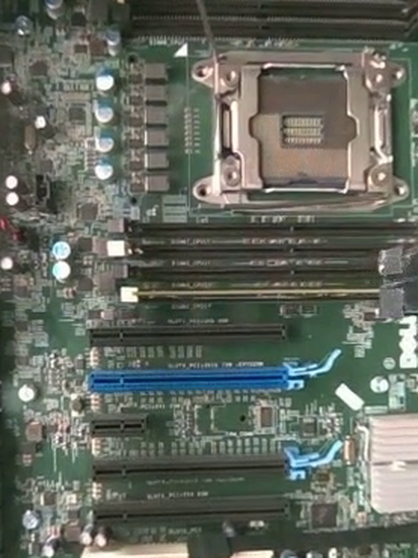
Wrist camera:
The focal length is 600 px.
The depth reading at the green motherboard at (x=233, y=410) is 27.7 cm.
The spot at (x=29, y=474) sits 26.9 cm from the camera.
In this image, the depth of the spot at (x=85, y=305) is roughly 27.7 cm.
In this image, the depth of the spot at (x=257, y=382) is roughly 27.0 cm.
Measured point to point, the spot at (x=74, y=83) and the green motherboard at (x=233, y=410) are 17.1 cm apart.
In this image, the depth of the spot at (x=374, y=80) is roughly 28.8 cm.
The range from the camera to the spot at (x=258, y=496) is 27.3 cm.
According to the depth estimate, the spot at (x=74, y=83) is 28.5 cm from the camera.
